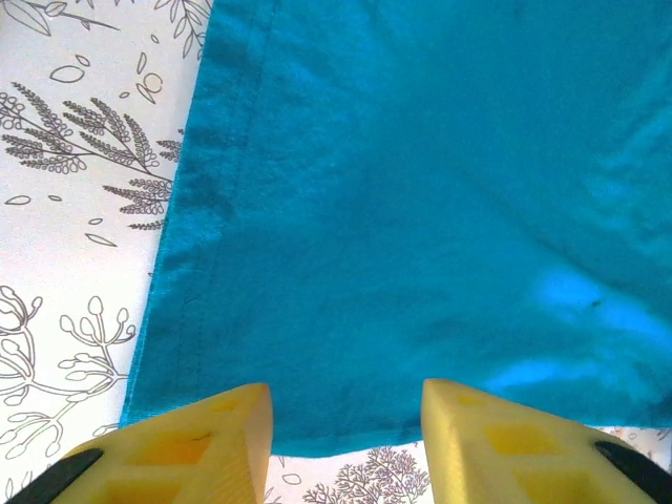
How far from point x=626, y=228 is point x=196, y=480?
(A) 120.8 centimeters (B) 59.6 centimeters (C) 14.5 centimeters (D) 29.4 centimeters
(D) 29.4 centimeters
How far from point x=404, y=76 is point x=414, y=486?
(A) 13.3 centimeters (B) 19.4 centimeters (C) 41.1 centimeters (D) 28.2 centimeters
(B) 19.4 centimeters
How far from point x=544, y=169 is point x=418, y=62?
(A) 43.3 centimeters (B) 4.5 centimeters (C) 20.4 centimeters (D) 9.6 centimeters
(D) 9.6 centimeters
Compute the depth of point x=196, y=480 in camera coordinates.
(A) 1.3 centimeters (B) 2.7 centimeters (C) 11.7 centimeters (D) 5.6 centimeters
(D) 5.6 centimeters
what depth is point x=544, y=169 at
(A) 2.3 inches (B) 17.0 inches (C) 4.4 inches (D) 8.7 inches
(D) 8.7 inches
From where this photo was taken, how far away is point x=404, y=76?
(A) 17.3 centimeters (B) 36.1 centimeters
(A) 17.3 centimeters
